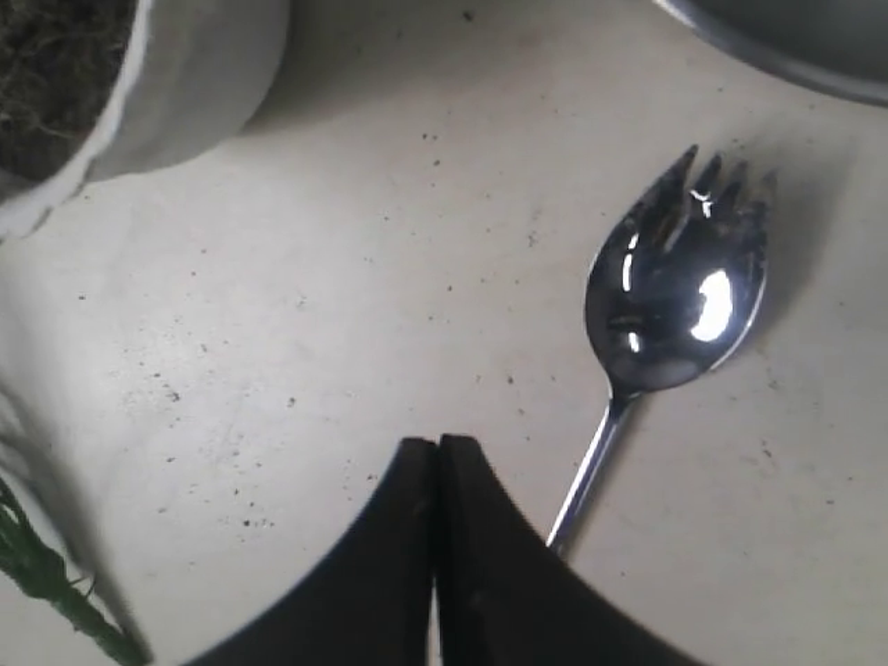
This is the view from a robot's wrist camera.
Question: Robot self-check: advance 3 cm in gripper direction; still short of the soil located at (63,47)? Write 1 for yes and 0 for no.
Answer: 1

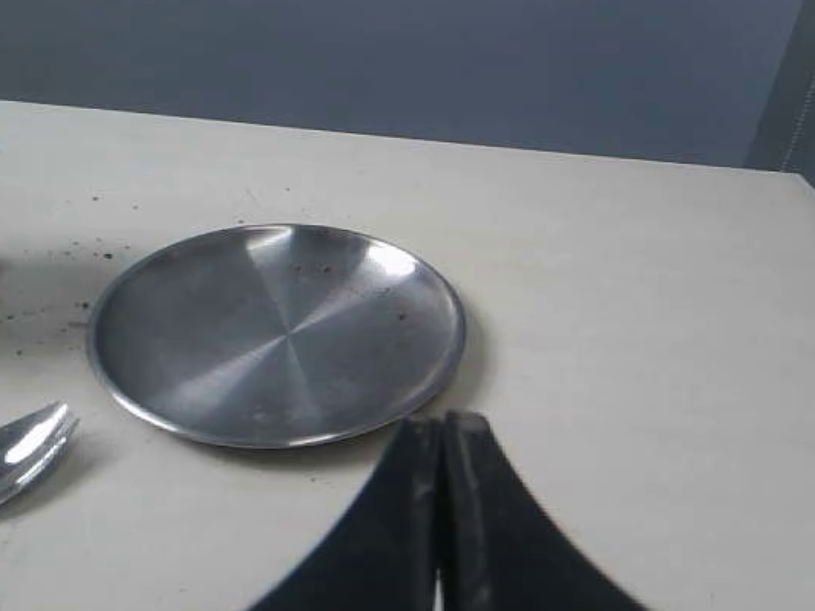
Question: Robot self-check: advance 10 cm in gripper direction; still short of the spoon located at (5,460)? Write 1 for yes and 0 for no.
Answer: 1

